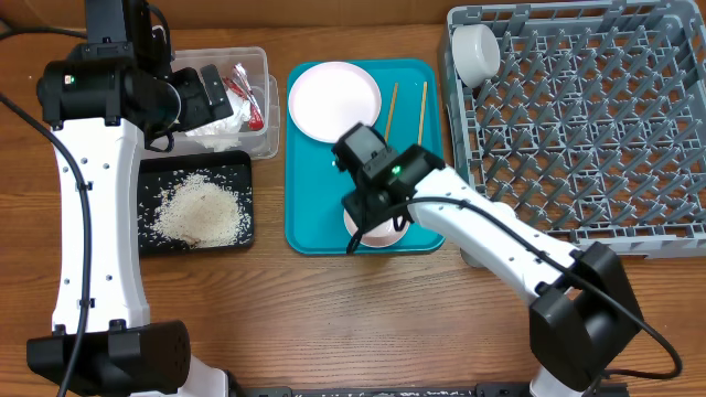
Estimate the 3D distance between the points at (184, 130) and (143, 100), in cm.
16.3
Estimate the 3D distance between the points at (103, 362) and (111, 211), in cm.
14.1
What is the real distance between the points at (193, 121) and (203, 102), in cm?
2.7
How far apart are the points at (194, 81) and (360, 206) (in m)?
0.289
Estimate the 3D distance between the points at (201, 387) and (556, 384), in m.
0.417
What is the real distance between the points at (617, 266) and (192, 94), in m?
0.493
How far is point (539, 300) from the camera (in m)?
0.434
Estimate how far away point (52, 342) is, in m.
0.392
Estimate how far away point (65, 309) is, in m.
0.398
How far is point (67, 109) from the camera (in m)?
0.424
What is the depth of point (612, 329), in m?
0.464
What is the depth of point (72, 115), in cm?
42.4
